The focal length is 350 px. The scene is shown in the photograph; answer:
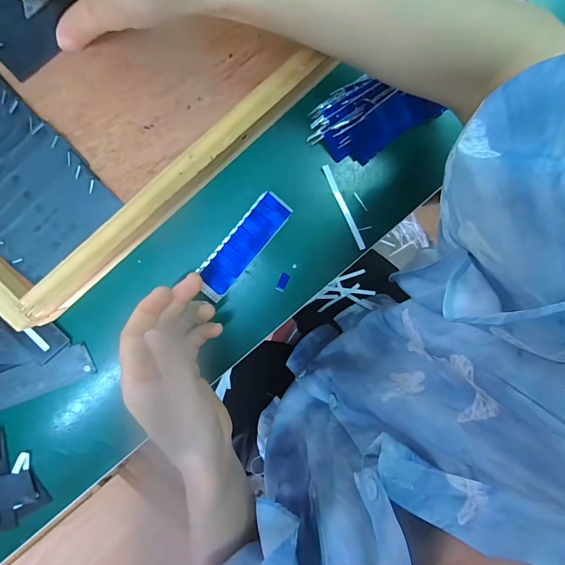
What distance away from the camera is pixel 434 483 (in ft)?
0.693

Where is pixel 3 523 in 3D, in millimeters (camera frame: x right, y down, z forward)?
(-251, 217, 313)

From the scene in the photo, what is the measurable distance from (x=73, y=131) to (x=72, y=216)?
6.3 cm

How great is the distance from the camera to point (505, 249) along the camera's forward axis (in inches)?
6.46

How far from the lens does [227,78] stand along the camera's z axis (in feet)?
0.852

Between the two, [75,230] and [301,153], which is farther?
[301,153]

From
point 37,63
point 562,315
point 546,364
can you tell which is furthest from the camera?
point 37,63

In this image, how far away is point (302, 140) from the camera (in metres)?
0.291

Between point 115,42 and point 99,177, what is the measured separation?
0.323 ft

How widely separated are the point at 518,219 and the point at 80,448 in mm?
384

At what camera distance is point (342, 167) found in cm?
29.6

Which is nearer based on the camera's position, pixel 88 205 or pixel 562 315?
pixel 562 315

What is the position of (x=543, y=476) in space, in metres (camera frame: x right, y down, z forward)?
(0.122, 0.090, 0.162)

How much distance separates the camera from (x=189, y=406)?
23.3 cm

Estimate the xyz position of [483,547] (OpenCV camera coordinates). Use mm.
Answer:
(101, 134, 175)

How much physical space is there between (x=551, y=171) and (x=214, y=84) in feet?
0.735

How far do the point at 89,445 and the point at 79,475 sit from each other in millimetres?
27

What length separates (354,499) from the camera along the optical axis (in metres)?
0.239

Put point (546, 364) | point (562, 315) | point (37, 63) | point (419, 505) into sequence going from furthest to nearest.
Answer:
point (37, 63)
point (419, 505)
point (546, 364)
point (562, 315)

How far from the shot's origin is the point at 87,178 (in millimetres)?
259

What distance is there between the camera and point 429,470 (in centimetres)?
21.8

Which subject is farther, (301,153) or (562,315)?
(301,153)

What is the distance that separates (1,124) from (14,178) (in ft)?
0.126
